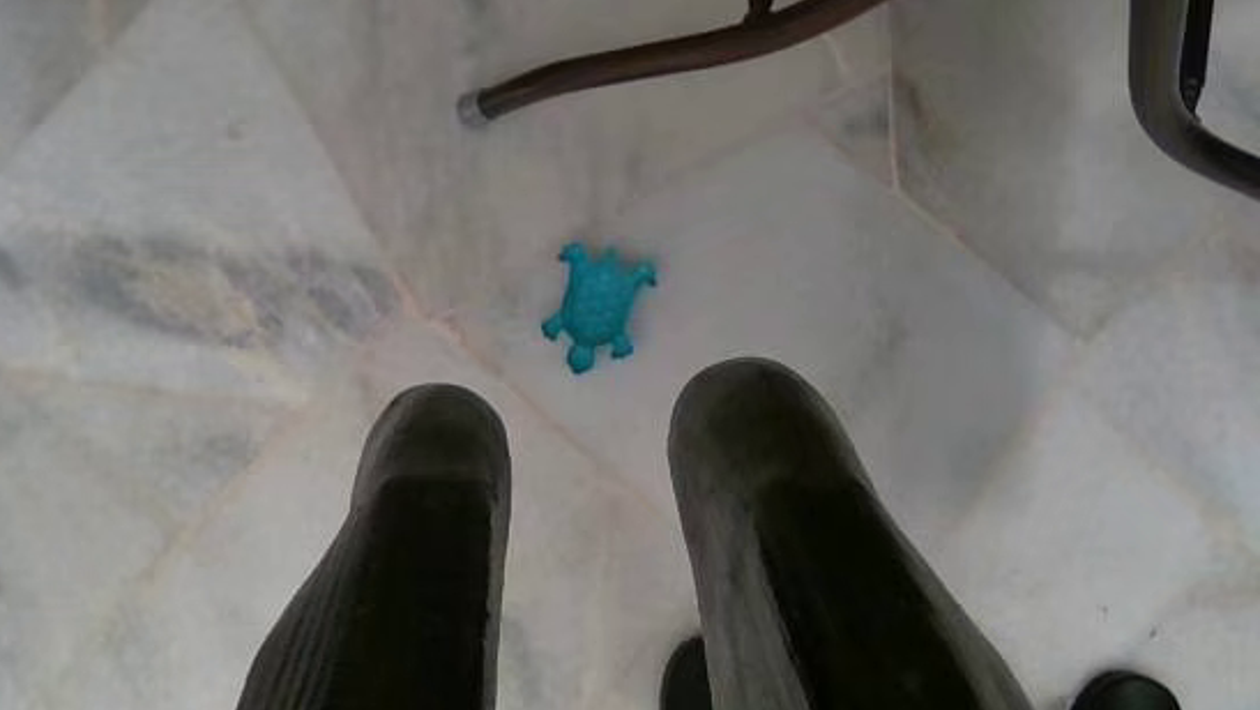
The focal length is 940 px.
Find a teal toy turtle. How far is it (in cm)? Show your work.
Pixel: (597, 303)
Opposite edges: (582, 371), (612, 251)
Size in the image = √((612 - 582)² + (371 - 251)²) = 124 px
True size ≈ 8.5 cm
Depth = focal length · true size / size in the image = 940 · 8.5 / 124 = 64.4 cm
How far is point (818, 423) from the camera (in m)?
0.087
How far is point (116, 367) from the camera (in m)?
0.666
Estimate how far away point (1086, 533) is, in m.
0.606
